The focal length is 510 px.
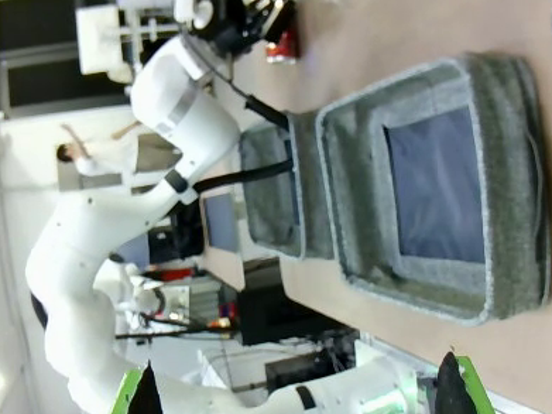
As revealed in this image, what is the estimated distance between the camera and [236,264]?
200.0 centimetres

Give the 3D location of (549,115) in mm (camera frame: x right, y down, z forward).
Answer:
(227, -78, 387)

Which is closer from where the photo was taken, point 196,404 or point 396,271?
point 396,271

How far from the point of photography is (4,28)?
5.194 m

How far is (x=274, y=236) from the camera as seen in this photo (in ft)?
3.244

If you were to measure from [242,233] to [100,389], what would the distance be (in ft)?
3.773

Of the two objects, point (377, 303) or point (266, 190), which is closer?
point (377, 303)

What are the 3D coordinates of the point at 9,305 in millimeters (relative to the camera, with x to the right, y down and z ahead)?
(-2811, 1017, 4915)

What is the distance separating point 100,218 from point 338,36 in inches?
17.54

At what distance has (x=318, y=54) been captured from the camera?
31.29 inches

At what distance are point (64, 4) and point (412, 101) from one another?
19.424 feet

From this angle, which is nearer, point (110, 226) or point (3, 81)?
point (110, 226)

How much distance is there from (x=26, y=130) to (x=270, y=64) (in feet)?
16.774

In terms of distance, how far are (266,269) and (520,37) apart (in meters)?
1.750

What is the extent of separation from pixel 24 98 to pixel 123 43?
1.457m

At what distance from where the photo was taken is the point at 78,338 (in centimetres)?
73.6

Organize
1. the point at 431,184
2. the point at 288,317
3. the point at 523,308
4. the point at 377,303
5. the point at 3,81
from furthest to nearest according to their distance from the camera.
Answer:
the point at 3,81
the point at 288,317
the point at 377,303
the point at 431,184
the point at 523,308

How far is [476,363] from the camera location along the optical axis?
0.516 metres

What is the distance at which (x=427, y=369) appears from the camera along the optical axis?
0.850 meters

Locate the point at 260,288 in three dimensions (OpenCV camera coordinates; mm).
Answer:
(-58, 310, 1954)

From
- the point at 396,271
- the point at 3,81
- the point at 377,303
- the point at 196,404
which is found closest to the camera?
the point at 396,271

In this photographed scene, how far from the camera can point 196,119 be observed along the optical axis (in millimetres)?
761

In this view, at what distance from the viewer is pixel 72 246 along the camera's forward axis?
2.454ft
